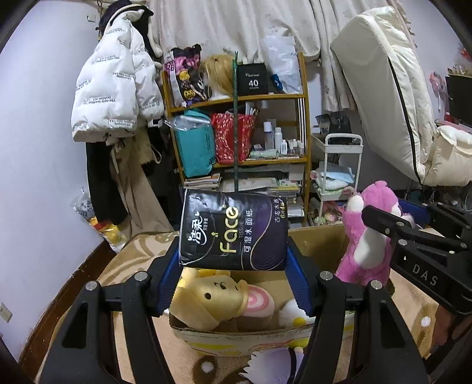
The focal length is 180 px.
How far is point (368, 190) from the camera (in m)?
0.141
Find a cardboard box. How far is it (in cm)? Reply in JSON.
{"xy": [325, 243], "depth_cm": 25.6}
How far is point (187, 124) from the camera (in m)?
0.798
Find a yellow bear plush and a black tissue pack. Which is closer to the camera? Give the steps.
Yellow bear plush: pixel (207, 297), depth: about 14.6 cm
Black tissue pack: pixel (227, 231), depth: about 9.9 cm
Comparison: 9.9 < 14.6
Closer: black tissue pack
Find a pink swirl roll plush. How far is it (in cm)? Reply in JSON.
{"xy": [256, 317], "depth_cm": 18.7}
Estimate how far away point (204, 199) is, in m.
0.101
